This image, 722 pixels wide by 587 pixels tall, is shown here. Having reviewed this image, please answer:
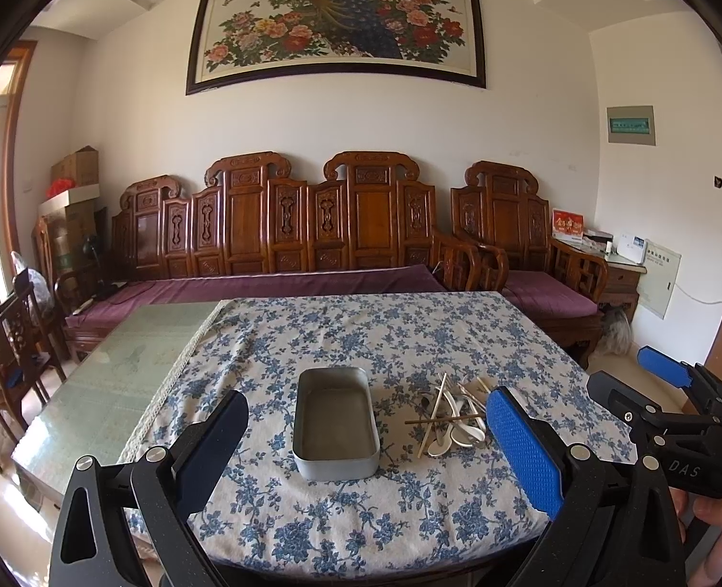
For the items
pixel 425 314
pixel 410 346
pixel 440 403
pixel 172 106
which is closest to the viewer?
pixel 440 403

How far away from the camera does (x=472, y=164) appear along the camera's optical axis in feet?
5.156

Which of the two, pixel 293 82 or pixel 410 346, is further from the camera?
pixel 293 82

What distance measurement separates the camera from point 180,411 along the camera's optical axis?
45.9cm

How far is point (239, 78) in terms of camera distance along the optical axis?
4.236 feet

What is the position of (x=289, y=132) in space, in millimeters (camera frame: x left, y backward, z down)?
(408, -1462, -918)

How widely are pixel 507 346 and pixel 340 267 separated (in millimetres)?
1083

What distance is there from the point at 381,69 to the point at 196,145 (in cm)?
117.3

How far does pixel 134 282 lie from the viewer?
4.889 feet

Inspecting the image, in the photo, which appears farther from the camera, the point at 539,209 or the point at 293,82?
the point at 539,209

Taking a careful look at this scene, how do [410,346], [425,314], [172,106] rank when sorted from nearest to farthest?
[410,346] → [425,314] → [172,106]

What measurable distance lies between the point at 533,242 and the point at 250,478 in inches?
74.58

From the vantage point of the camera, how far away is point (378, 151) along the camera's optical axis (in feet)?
4.932

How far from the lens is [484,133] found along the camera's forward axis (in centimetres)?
150.4

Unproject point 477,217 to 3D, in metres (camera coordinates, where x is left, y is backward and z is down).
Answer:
(-0.686, -1.610, -0.456)

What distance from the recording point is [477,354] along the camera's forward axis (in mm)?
662

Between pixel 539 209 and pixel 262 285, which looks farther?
pixel 539 209

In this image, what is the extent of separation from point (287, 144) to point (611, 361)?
2.370 m

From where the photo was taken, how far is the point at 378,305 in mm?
916

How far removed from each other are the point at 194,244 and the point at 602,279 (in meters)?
2.279

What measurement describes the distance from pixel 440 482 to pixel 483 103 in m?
1.917

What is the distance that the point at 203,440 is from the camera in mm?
75

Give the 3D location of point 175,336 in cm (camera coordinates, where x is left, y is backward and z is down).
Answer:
(53.5, -72.3, 11.7)
